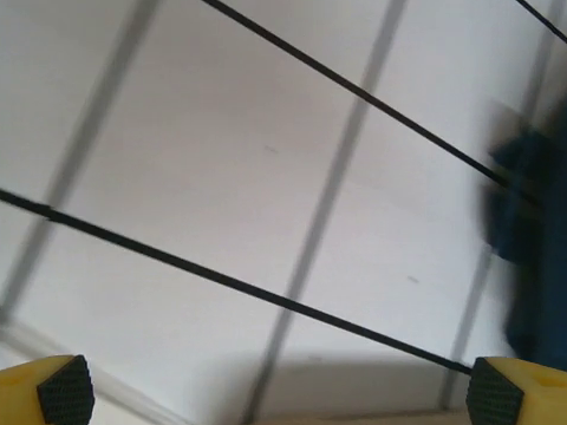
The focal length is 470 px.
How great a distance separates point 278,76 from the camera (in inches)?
7.69

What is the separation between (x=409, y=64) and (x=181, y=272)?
0.145m

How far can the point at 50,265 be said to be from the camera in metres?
0.158

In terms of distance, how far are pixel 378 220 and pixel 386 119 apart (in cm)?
4.7

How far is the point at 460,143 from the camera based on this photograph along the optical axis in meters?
0.238

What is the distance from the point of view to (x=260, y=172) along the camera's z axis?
0.628 ft

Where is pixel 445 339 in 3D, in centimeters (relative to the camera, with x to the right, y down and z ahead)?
(8.0, 6.3, 23.3)

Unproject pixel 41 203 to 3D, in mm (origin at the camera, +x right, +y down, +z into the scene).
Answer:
(-82, -3, 157)

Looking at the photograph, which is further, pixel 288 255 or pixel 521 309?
pixel 521 309

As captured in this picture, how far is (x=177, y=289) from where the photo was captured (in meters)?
0.176

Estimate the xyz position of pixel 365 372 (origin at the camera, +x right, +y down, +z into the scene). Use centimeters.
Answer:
(3.7, 7.2, 21.2)

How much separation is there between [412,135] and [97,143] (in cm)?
14.3

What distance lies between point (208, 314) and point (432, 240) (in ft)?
0.381

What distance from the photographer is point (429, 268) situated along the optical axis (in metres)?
0.229

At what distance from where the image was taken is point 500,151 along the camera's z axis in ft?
0.819

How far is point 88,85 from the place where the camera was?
0.536ft

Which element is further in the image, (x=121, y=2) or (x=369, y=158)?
(x=369, y=158)

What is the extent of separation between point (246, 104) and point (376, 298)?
104 millimetres

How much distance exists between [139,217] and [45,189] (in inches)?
1.30

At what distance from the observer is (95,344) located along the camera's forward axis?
0.536 feet

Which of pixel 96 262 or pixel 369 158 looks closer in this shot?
pixel 96 262
